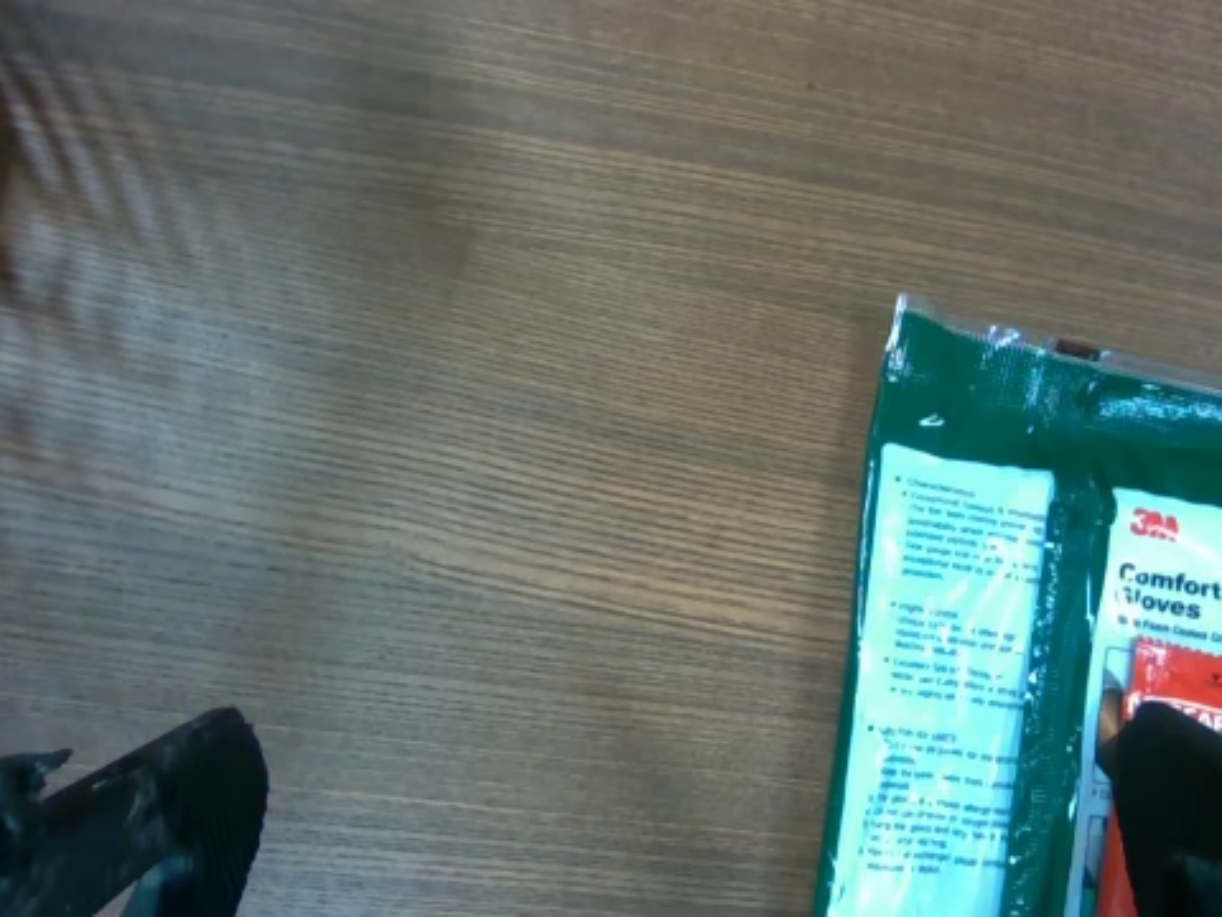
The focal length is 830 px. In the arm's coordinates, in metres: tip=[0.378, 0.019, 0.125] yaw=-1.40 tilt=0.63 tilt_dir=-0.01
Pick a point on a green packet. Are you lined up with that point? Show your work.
Green packet: pixel (1067, 497)
Going straight down, the gripper lands at: (627, 663)
Gap right in the image: about 0.127 m
Gap up in the image: about 0.047 m
Image right, in the arm's axes = (cos(yaw), sin(yaw)) = (cos(-1.40), sin(-1.40)) = (0.170, -0.985)
Image up, in the arm's axes = (-sin(yaw), cos(yaw)) = (0.985, 0.170)
Move = gap right * image right + gap up * image up = 0.127 * (0.170, -0.985) + 0.047 * (0.985, 0.170) = (0.068, -0.117) m
Target = tip + move = (0.378, 0.019) + (0.068, -0.117) = (0.446, -0.098) m
Length of the move = sqrt(0.068^2 + (-0.117)^2) = 0.135 m
Lined up (within 0.02 m)? 0.135 >= 0.02, so no
